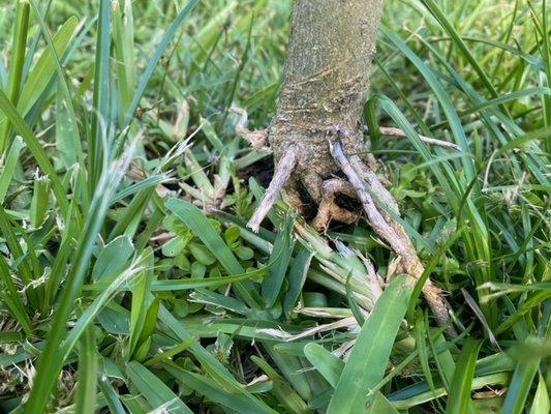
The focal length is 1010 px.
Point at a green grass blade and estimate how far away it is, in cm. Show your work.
Position in the image: (71, 290)
Edge pixels: (34, 411), (127, 156)
Size in the image = sqrt((127 - 34)**2 + (411 - 156)**2) = 271 px
Real size ~ 11.0 cm
Distance from the camera = focal length * real size / size in the image = 1010 * 11.0 / 271 = 41.0 cm
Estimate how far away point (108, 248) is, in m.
0.52
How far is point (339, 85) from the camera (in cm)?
53.9
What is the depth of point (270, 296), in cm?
52.1
